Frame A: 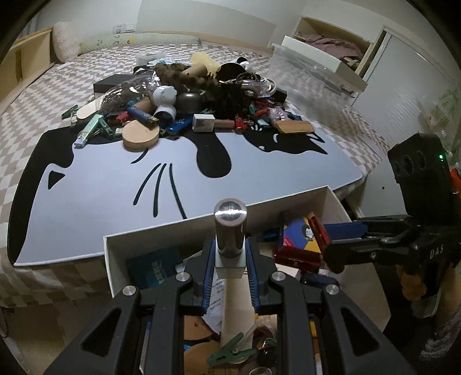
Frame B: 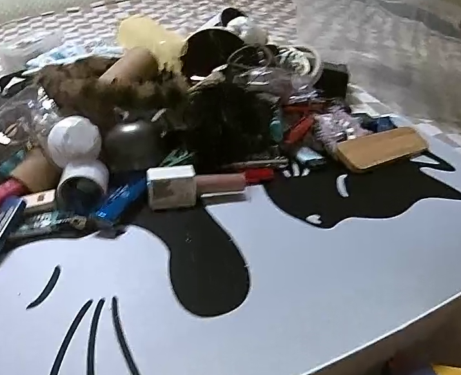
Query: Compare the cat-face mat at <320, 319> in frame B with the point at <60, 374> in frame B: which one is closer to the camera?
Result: point at <60, 374> in frame B
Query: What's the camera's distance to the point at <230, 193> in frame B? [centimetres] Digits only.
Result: 36.8
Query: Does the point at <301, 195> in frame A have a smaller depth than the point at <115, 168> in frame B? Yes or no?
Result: Yes.
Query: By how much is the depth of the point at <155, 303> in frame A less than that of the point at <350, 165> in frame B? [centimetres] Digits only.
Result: 35.3
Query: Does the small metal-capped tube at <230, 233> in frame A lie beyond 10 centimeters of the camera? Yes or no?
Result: No.
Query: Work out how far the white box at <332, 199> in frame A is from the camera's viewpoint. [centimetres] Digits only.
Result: 25.2
